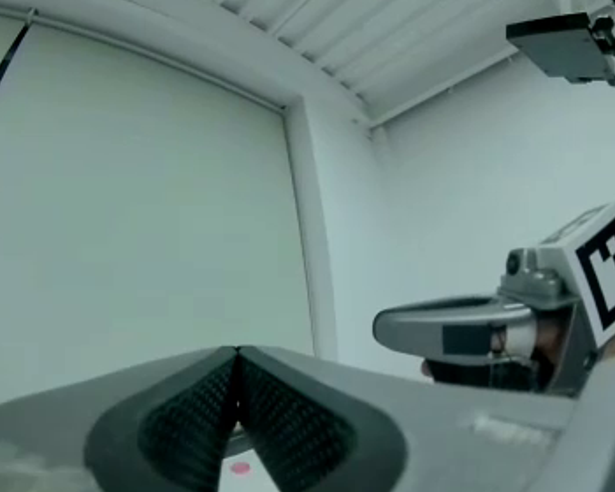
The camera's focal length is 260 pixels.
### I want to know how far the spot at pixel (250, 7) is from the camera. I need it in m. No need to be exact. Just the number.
1.2

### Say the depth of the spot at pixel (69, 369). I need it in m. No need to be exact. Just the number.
0.7

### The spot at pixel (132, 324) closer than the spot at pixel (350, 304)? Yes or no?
yes

